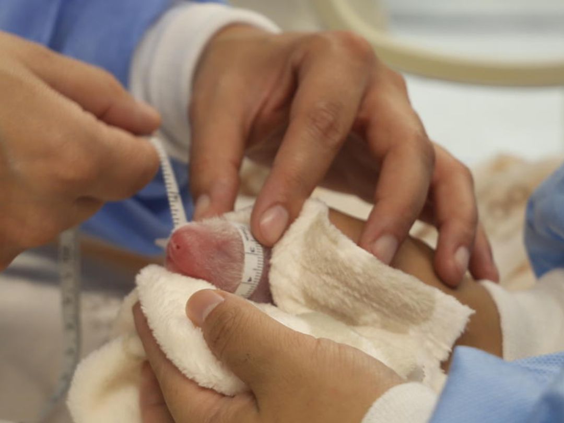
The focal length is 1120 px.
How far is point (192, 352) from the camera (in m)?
0.399
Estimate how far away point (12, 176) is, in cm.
46.4
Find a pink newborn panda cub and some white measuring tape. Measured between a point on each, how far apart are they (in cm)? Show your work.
Pink newborn panda cub: at (214, 256), depth: about 43.3 cm
White measuring tape: at (249, 262), depth: about 44.3 cm
Gap in the image plane: about 1.4 cm
Depth gap = 44.3 - 43.3 = 1.0 cm
Straight-line distance = sqrt(gap in the image plane^2 + depth gap^2) = sqrt(1.4^2 + 1.0^2) = 1.7 cm
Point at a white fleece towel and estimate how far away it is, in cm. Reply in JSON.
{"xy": [302, 305], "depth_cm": 44.2}
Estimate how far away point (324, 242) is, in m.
0.448
